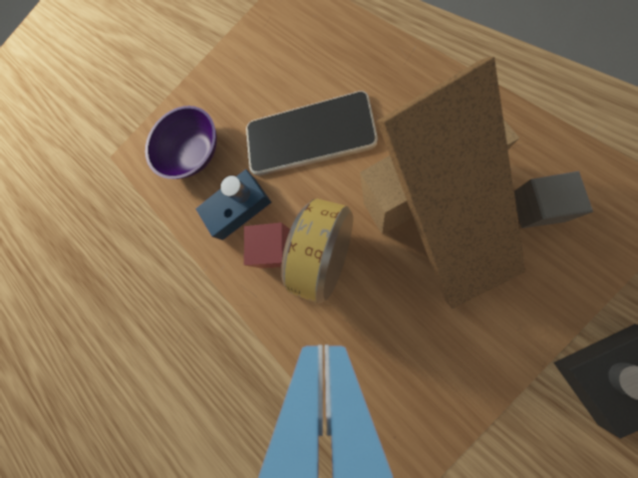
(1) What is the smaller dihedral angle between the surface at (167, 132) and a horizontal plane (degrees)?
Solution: 54°
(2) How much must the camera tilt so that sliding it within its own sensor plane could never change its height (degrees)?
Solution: 16°
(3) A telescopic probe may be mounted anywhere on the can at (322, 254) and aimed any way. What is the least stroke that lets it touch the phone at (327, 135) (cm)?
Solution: 6.7 centimetres
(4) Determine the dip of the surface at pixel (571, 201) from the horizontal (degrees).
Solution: 0°
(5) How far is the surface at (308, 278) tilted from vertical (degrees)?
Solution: 54°
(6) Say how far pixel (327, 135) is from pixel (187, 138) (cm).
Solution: 18.0 centimetres
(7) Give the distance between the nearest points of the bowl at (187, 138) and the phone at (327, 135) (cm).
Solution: 3.4 centimetres
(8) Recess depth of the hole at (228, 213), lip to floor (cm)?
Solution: 0.7 centimetres
